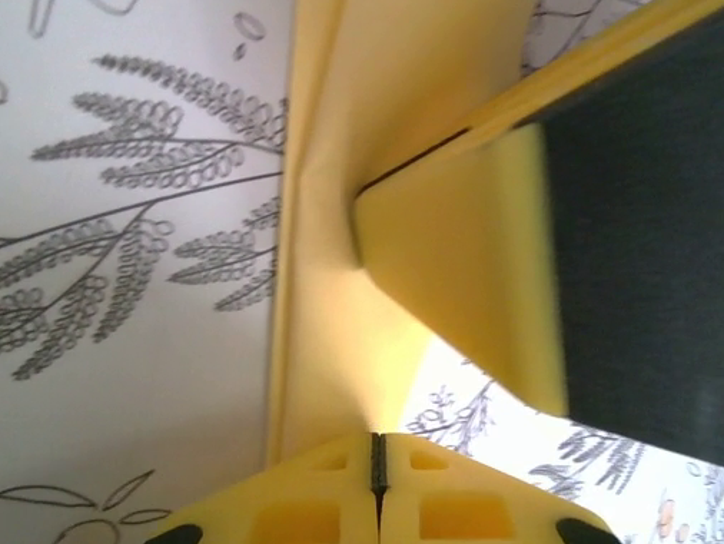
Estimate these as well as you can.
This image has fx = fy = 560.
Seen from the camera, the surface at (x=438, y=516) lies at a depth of 72 mm.
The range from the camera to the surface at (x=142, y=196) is 72 mm.
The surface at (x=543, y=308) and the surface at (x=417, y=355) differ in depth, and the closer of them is the surface at (x=543, y=308).
